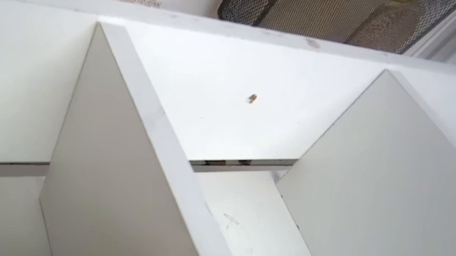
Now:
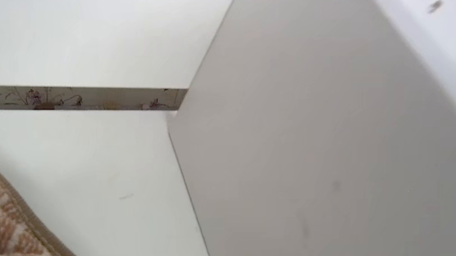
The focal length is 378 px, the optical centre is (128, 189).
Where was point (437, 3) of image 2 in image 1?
[252, 96]
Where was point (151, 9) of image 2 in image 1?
out of view
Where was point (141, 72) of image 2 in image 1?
out of view
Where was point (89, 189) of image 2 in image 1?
out of view
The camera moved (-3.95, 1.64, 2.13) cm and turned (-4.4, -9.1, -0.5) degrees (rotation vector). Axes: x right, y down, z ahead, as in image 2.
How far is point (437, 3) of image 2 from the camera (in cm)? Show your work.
Match in image 1: (252, 96)
Lens distortion: small, but non-square pixels can throw off triangulation
Estimated depth ≈ 17.4 cm
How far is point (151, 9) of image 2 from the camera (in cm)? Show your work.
Match in image 1: out of view, so can't triangulate
Estimated depth ≈ 14.4 cm
